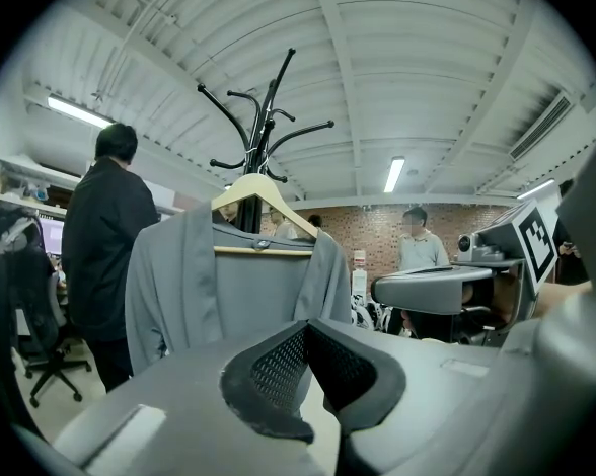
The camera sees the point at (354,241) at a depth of 3.3 metres.
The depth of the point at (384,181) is 2.9 metres.
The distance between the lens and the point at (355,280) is 2.8 metres.
